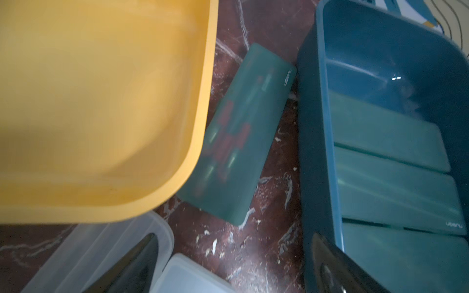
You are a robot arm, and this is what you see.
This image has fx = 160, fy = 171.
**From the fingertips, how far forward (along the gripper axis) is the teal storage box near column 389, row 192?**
Estimated 8.4 centimetres.

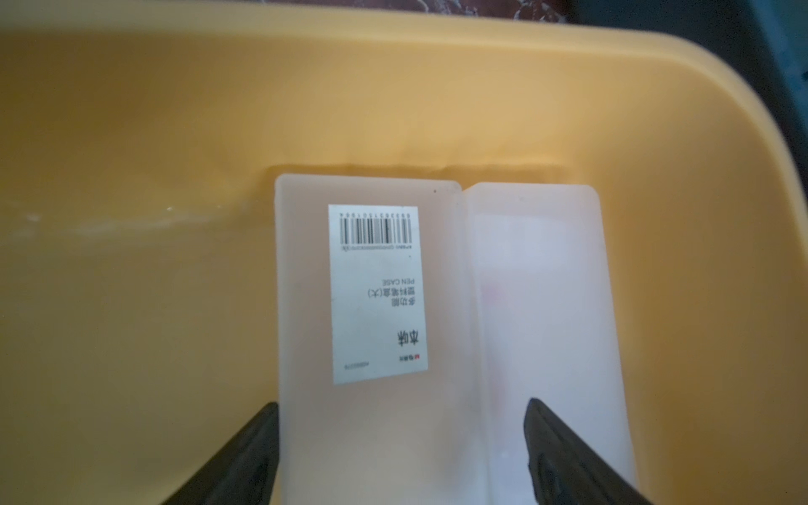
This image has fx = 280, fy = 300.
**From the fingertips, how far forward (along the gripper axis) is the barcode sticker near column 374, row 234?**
Estimated 2.8 centimetres.

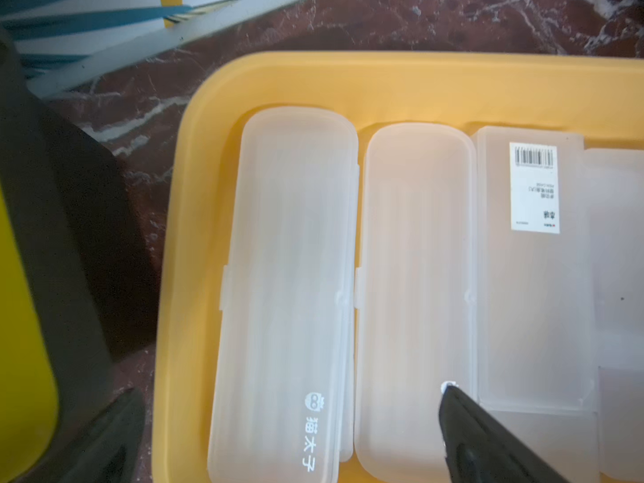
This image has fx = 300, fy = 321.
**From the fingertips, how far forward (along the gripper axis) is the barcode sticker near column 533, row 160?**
Estimated 13.4 centimetres.

